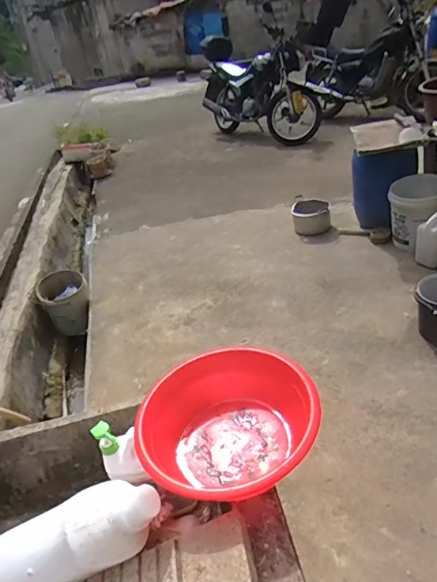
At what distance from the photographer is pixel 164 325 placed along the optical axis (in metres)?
2.212

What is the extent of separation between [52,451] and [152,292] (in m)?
1.632

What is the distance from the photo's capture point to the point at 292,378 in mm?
768

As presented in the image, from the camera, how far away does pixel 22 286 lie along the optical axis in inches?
96.20

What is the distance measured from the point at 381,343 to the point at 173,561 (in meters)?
1.435

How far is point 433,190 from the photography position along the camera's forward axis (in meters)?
2.143

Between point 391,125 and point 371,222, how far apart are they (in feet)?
1.617

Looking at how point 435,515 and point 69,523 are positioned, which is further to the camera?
point 435,515

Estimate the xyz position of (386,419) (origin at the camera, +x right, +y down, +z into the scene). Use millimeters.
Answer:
(577, 443, 1524)

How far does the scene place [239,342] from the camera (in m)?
1.998

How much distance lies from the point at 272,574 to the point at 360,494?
0.870 m

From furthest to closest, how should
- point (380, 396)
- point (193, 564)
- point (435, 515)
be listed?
point (380, 396)
point (435, 515)
point (193, 564)

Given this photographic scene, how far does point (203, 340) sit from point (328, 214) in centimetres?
108.5

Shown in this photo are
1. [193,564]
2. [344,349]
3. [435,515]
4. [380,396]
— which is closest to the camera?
[193,564]

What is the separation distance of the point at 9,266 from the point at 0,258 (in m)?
0.064

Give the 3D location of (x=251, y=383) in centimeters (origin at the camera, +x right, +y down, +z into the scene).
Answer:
(6.1, 17.2, 81.6)

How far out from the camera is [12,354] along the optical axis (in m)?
2.002

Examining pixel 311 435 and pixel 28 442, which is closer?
pixel 311 435

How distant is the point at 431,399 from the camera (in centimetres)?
156.6

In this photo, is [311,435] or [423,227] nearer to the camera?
[311,435]

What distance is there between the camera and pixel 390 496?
1325mm

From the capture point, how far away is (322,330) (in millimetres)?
1926

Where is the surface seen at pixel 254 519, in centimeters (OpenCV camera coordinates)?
(5.4, 33.9, 65.3)
